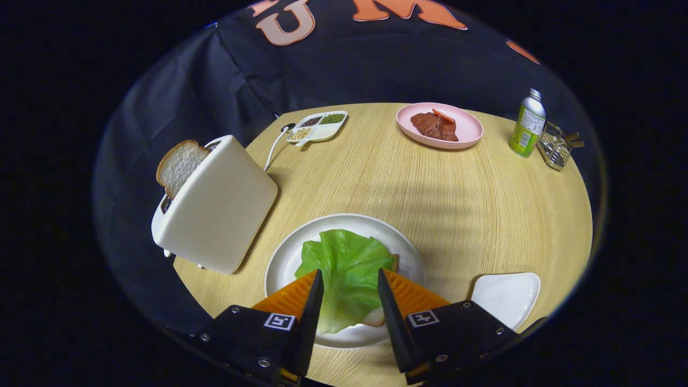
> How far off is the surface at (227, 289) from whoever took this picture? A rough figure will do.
~9 inches
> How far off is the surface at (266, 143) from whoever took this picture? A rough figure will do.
~21 inches
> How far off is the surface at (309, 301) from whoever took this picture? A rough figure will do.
~4 inches
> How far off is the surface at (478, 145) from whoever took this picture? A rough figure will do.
~11 inches
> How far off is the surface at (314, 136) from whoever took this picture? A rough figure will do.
~17 inches
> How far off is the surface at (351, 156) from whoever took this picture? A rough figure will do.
~14 inches
